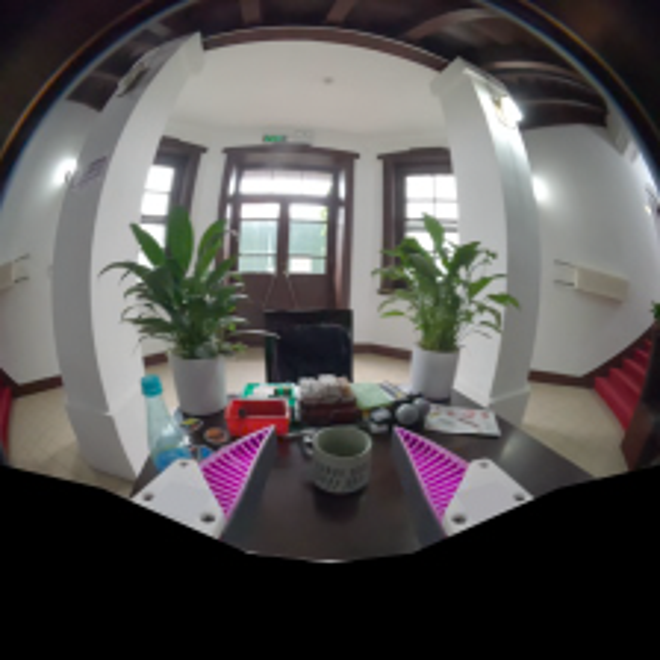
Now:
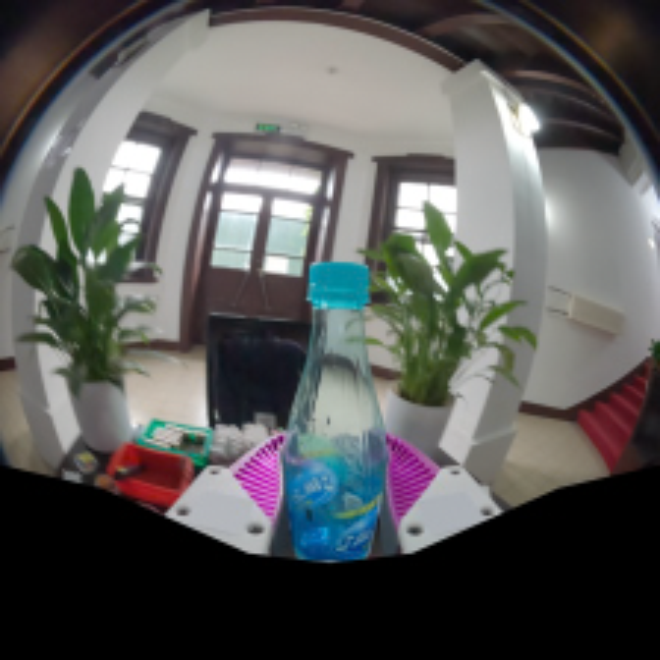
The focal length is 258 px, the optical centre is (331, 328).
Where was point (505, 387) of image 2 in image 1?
[513, 353]
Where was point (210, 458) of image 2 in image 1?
[299, 399]
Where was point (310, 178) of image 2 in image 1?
[322, 181]
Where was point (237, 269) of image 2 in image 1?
[263, 272]
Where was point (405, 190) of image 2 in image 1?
[411, 183]
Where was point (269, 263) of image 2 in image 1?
[293, 264]
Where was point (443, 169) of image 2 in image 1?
[444, 160]
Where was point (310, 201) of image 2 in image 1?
[325, 203]
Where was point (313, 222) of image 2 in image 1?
[330, 222]
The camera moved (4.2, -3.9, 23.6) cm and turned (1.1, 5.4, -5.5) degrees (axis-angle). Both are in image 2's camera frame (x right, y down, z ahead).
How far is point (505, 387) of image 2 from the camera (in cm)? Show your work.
Match in image 1: (513, 353)
Lens distortion: too large to triangulate
Estimated depth ≈ 95.4 cm
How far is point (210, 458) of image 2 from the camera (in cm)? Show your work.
Match in image 1: (299, 399)
Lens distortion: too large to triangulate
Estimated depth ≈ 34.6 cm
